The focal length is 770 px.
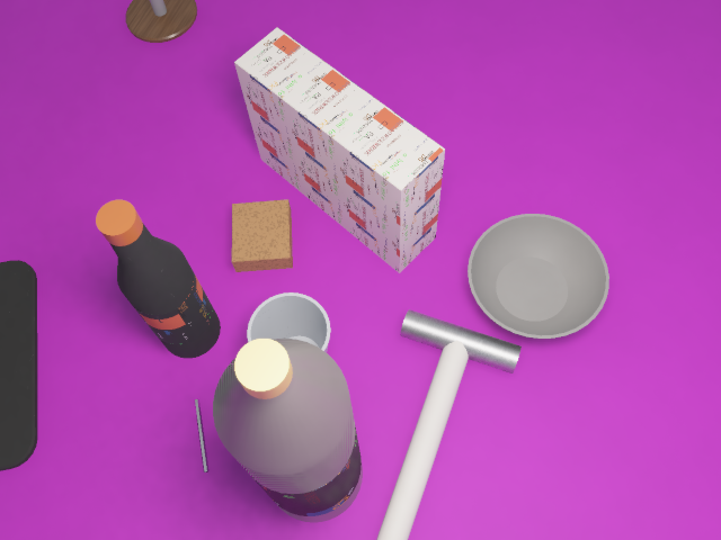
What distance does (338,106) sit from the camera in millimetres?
670

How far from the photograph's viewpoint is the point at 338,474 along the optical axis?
54.2 centimetres

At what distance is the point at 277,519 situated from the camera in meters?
0.679

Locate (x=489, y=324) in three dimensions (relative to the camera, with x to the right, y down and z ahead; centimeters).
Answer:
(12.5, 5.3, 75.1)

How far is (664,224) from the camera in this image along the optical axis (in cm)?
79.0

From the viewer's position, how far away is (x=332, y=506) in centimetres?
62.6

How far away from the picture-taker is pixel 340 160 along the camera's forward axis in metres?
0.678

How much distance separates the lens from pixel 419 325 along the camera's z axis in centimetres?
72.5

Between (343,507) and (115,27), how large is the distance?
0.645 metres

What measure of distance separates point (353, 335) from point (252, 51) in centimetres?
28.6

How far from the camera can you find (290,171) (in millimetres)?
800

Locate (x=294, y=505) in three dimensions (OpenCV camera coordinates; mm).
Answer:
(-51, 182, 589)

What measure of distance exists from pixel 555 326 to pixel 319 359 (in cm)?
32.9

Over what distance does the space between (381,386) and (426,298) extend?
10.1cm

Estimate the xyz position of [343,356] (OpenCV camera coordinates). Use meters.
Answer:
(-0.017, 0.084, 0.742)

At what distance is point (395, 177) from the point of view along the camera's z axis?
2.088ft
